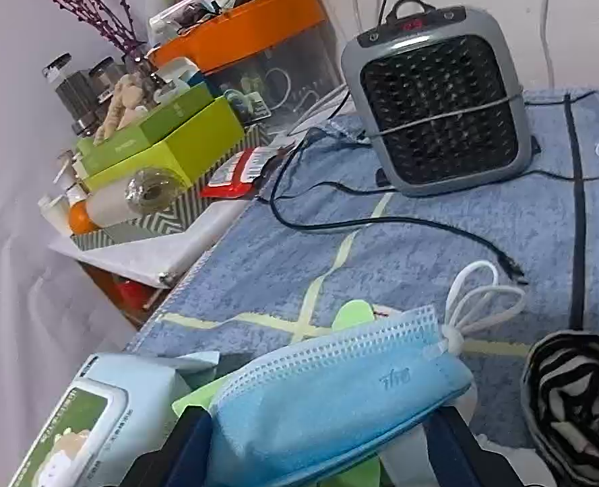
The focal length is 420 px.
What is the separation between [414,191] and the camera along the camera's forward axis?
0.30 meters

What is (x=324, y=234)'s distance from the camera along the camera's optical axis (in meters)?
0.32

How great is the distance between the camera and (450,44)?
23.2cm

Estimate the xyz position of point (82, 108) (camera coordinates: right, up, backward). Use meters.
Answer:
(-0.524, 0.347, -0.880)

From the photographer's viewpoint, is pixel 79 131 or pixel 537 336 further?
pixel 79 131

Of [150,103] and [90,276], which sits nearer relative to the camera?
[150,103]

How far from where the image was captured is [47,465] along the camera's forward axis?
0.16 metres

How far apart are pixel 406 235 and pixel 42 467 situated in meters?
0.26

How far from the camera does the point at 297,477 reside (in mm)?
98

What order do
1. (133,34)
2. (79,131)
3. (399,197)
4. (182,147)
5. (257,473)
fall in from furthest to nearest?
(79,131), (133,34), (182,147), (399,197), (257,473)

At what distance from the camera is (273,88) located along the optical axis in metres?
0.62

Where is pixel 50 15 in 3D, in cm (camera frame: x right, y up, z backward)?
(-63.2, 61.5, -81.1)

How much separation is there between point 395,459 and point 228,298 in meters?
0.21

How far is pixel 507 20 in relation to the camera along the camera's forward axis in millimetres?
462

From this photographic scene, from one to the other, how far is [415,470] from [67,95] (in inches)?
42.13

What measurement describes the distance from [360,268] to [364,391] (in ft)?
0.53

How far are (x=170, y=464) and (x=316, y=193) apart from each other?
31.2 cm

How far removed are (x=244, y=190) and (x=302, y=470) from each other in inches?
15.92

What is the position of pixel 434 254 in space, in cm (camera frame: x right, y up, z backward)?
(8.2, -0.6, -24.4)

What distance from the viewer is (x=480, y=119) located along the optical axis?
254mm

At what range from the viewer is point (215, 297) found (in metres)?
0.31

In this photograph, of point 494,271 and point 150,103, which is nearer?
point 494,271

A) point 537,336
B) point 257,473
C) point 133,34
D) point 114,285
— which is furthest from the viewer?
point 114,285
